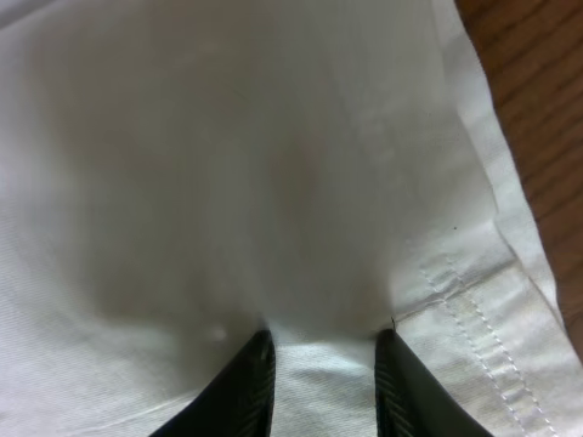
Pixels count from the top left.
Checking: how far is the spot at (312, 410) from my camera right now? Maybe 10.3cm.
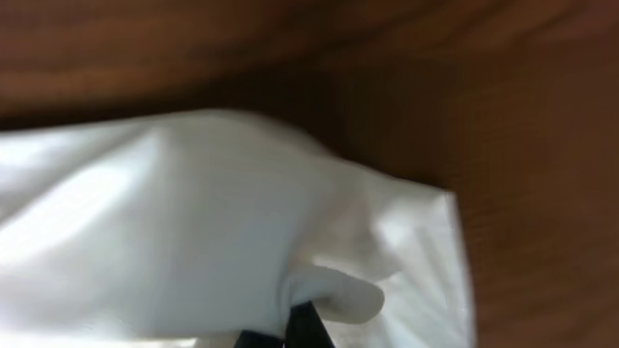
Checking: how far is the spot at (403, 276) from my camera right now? Maybe 22.7cm.
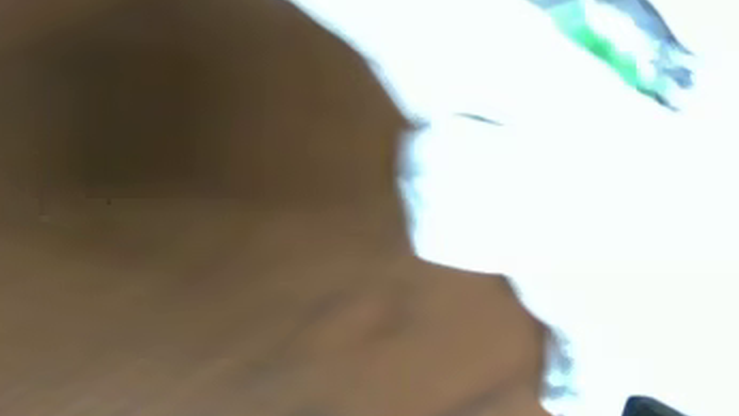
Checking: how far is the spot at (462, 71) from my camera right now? Maybe 30.4cm.
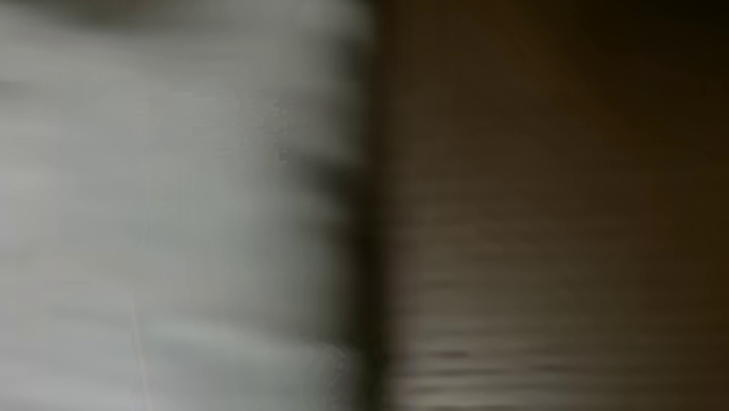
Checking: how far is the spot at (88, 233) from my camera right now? Maybe 21.5cm.
